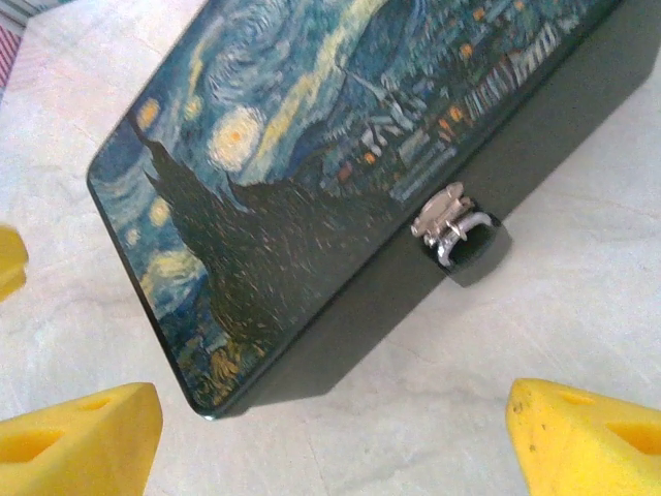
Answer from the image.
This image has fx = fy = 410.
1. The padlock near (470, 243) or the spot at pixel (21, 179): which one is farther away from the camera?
The spot at pixel (21, 179)
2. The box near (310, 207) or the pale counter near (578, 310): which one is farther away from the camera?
The pale counter
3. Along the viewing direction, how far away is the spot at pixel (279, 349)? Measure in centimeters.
14.8 cm
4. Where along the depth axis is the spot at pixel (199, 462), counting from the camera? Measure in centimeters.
25.9 cm
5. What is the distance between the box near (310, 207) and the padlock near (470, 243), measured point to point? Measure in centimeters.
6.0 cm
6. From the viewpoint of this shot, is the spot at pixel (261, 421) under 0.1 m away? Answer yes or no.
No
